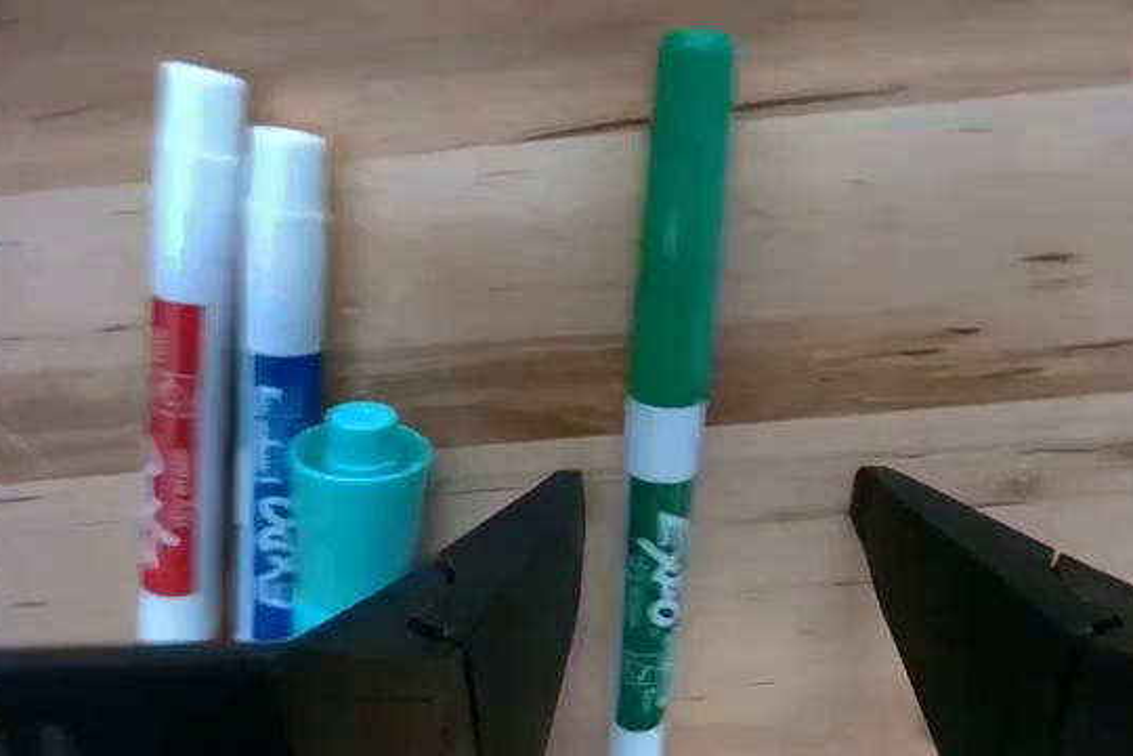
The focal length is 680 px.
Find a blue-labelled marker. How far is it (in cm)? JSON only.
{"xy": [280, 358], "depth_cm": 8.4}
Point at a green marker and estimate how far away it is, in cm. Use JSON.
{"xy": [678, 318], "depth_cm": 8.5}
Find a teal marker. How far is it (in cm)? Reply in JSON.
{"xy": [364, 473], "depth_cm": 8.5}
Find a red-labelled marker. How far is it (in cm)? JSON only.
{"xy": [191, 337], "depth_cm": 8.4}
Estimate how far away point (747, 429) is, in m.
0.10
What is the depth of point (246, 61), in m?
0.08
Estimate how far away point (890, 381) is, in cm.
9.4
